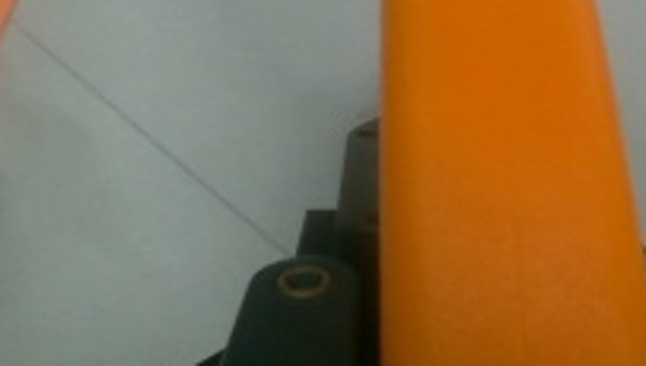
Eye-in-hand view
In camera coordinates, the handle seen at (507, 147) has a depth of 72 mm.
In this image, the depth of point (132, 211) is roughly 143 mm.
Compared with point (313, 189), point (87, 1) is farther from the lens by 25 mm.
